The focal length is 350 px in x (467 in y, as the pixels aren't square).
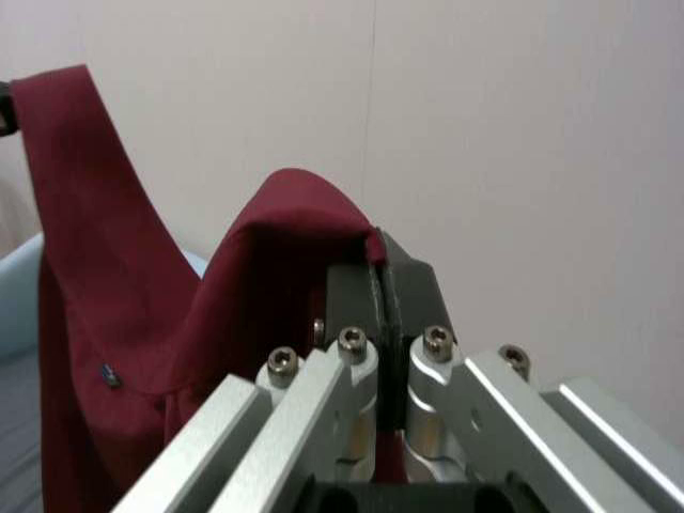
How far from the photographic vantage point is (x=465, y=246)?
2.305 feet

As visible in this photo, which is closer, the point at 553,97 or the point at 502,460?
the point at 502,460

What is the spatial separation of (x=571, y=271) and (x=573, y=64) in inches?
10.54

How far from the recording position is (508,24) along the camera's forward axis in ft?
1.829

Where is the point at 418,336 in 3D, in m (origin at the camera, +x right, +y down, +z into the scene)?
(0.022, 0.016, 0.096)

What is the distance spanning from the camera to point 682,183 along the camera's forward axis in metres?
0.513

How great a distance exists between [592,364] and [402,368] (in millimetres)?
717

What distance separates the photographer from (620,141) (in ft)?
1.747

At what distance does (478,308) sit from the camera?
71.7cm

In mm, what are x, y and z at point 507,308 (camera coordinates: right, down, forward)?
(338, 75, 692)

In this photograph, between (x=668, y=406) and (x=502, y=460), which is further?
(x=668, y=406)

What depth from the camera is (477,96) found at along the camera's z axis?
1.998 feet

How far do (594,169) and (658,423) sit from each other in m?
0.357

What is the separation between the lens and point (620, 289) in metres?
0.594

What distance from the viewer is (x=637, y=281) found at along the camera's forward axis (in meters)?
0.580

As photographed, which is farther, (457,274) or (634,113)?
(457,274)

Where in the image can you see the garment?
(279, 245)

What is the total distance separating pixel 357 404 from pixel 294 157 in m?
0.767
